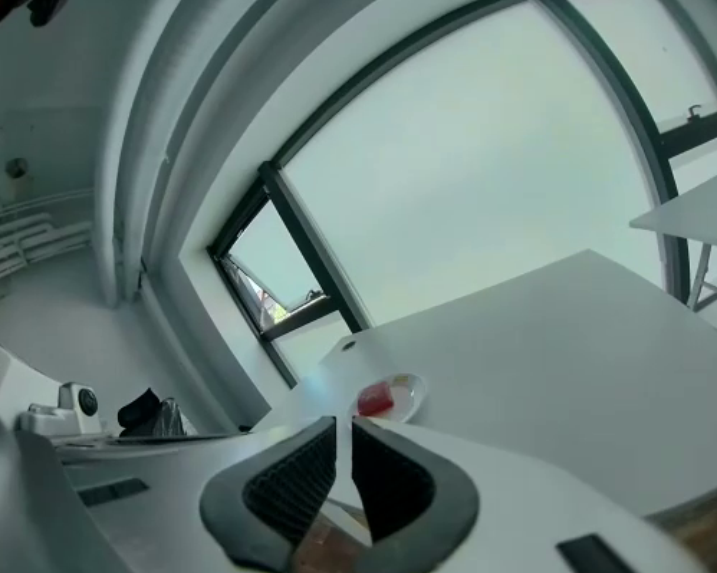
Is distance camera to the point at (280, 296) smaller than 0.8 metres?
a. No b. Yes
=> a
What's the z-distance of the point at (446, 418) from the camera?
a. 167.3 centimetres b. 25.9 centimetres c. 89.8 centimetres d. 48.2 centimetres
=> b
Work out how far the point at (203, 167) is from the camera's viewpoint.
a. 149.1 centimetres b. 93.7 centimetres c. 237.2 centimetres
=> b
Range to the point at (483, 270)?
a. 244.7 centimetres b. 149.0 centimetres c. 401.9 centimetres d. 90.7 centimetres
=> d
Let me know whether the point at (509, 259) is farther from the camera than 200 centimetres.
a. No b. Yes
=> a
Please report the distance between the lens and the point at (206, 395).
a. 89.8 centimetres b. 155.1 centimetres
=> b
